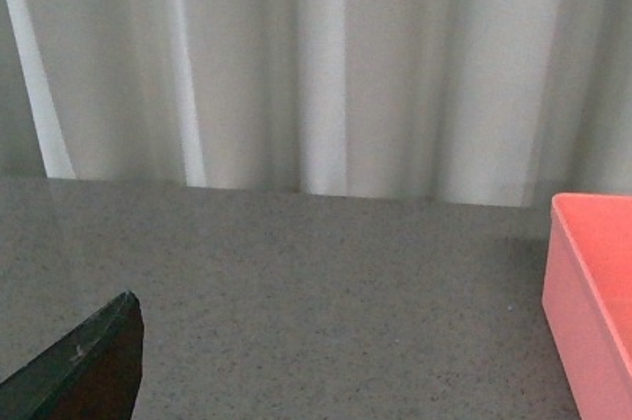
Give the pixel coordinates of the pink bin. If it isn't there, say "can't see it".
Answer:
(592, 323)
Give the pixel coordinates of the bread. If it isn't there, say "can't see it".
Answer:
can't see it
